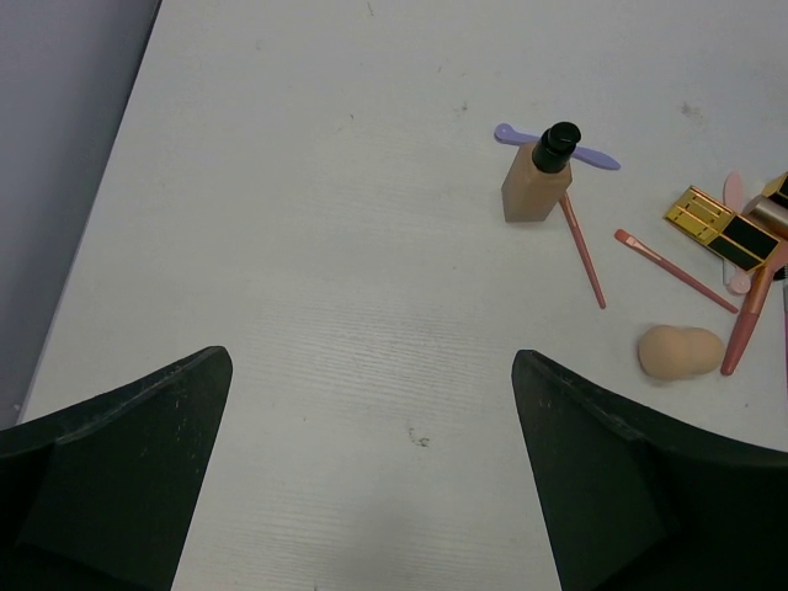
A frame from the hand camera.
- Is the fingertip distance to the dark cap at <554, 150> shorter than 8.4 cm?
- No.
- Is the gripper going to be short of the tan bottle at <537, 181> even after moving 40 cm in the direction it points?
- No.
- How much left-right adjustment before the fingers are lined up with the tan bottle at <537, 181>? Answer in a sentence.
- My estimate is 10 cm right.
